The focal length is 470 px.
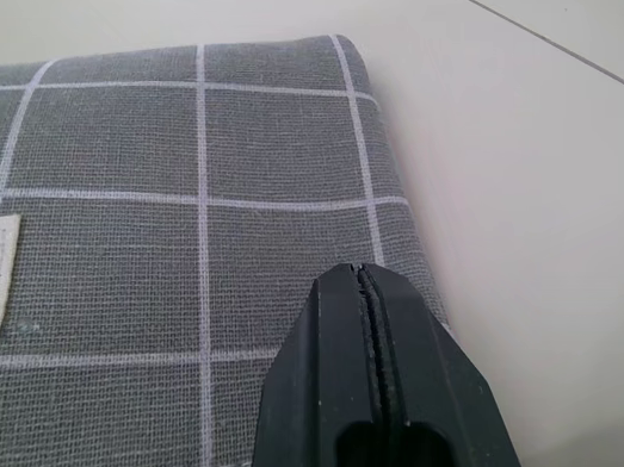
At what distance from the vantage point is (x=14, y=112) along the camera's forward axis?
0.388 ft

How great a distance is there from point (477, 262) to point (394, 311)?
0.148 ft

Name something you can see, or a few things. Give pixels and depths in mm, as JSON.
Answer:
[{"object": "grid pouch", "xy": [170, 266], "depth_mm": 99}]

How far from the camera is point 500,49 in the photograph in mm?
165

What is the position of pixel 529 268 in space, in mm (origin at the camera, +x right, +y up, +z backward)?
(52, -8, -112)

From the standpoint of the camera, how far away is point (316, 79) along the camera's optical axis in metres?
0.14

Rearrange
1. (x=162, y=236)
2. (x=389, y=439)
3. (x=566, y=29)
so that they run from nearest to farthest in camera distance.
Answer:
(x=389, y=439) < (x=162, y=236) < (x=566, y=29)

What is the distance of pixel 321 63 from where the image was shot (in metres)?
0.14

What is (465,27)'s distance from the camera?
0.562 feet

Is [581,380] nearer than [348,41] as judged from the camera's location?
Yes

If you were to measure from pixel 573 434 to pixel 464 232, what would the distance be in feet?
0.16

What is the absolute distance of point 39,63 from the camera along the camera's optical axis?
13.2 cm

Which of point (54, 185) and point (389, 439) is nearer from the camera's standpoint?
point (389, 439)

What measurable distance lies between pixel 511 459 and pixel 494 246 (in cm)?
6.8

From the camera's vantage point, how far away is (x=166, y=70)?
0.432ft

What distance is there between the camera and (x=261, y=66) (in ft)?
0.45

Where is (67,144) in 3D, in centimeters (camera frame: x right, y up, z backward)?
(-6.0, 2.2, -11.4)
